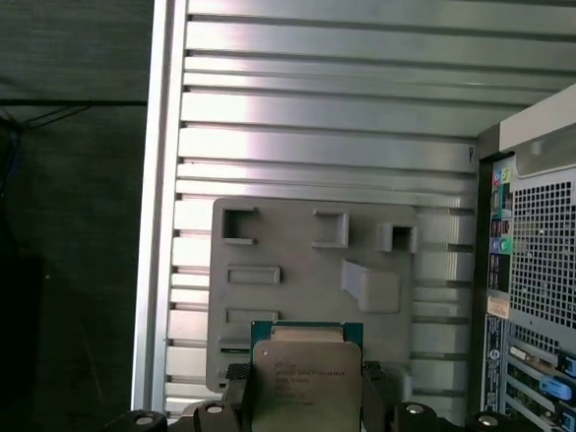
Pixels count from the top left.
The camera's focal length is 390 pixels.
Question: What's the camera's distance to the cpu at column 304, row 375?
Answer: Depth: 150 mm.

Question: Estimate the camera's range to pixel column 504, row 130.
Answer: Its depth is about 369 mm.

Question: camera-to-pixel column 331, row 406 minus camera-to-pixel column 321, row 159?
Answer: Around -282 mm, I think.

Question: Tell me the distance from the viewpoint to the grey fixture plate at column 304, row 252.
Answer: About 419 mm from the camera.

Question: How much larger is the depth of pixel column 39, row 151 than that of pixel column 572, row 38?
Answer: By about 849 mm.

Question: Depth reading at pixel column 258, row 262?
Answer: The depth is 418 mm.

